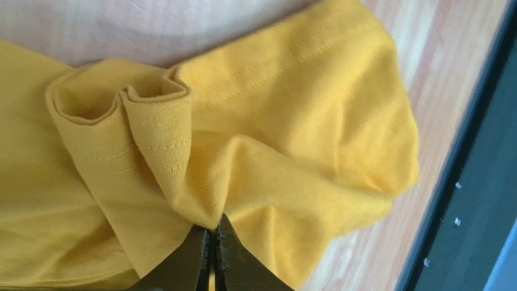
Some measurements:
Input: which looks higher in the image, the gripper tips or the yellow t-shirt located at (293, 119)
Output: The yellow t-shirt located at (293, 119).
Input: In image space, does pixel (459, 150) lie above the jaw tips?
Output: Yes.
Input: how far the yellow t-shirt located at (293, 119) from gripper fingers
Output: 6.7 centimeters.
